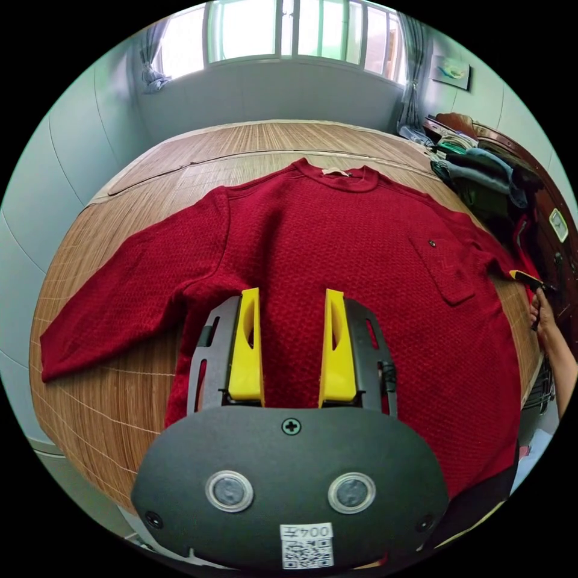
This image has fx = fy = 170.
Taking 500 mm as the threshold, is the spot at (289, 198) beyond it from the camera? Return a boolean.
False
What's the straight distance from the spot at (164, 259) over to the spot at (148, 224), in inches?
6 in.
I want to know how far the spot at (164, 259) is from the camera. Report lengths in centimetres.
20 cm.
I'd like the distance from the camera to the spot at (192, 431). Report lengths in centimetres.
4 cm.
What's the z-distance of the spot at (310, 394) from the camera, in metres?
0.14 m.
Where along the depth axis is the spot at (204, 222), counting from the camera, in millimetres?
228 mm.
